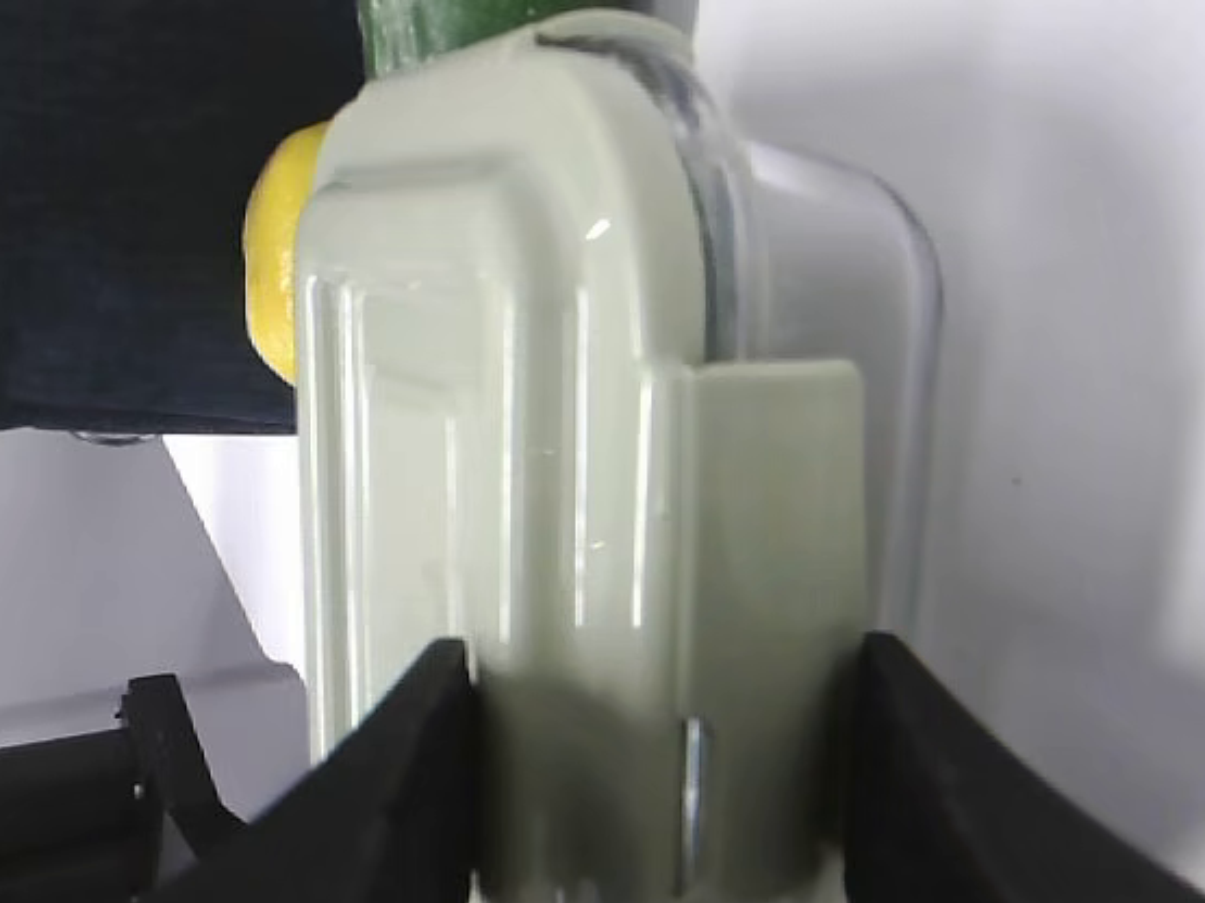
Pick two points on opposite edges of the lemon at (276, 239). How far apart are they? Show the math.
True span ~ 5.3 cm
Edges: (262, 357), (290, 136)
Span in the image = sqrt((290 - 262)**2 + (357 - 136)**2) = 223 px
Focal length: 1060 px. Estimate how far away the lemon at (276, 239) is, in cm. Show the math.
Depth = focal length * true span / span in the image = 1060 * 5.3 / 223 = 25.2 cm
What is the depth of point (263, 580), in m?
0.47
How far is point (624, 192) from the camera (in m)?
0.09
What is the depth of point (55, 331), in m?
0.27
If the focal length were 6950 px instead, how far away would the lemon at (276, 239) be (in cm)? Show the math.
Depth = focal length * true span / span in the image = 6950 * 5.3 / 223 = 165.2 cm
